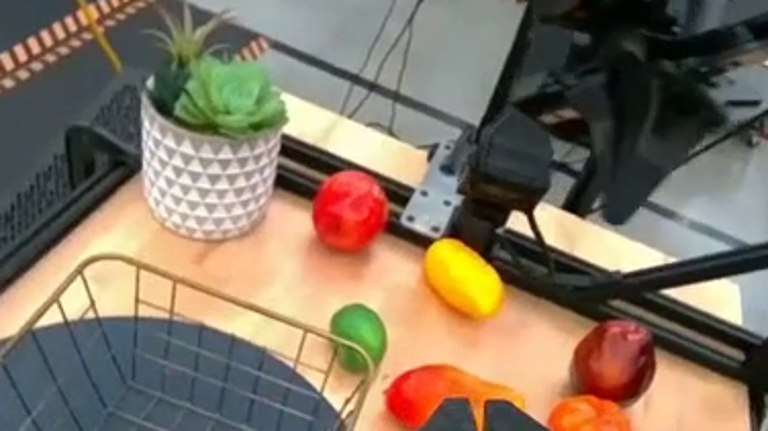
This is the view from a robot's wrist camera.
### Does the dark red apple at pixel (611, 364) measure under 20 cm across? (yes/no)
yes

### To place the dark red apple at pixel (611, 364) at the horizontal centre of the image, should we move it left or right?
left

